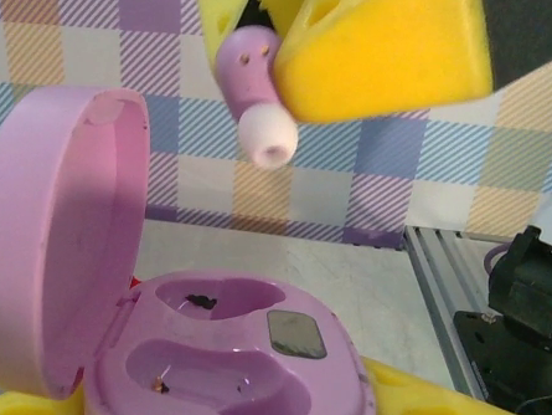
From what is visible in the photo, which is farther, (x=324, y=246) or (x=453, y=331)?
(x=324, y=246)

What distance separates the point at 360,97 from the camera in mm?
92

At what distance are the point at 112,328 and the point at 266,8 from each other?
0.074 metres

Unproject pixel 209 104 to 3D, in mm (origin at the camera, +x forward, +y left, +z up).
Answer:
(701, 98, 149)

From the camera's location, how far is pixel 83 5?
2.132 feet

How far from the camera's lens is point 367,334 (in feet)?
1.697

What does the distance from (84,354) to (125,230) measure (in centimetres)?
2.9

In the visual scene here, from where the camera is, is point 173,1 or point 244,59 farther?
point 173,1

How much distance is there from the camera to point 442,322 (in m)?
0.548

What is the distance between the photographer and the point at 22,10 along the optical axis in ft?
2.147

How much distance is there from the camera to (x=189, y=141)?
72.5cm

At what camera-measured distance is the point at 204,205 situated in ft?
2.517

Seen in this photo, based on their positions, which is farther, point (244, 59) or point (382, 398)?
point (244, 59)

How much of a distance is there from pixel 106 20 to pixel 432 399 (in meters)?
0.702

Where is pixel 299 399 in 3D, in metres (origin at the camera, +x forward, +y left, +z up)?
(0.064, -0.003, -0.025)

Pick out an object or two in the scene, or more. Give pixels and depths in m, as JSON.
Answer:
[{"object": "purple charging case", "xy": [232, 389], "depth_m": 0.067}]

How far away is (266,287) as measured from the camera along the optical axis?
9.0 centimetres

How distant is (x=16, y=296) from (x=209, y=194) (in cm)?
71.9
